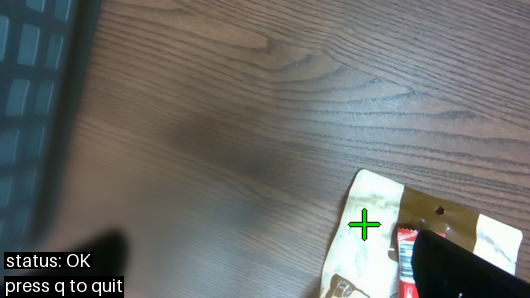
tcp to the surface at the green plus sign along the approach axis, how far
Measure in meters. approx. 0.120m
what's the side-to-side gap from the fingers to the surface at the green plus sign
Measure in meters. 0.090m right
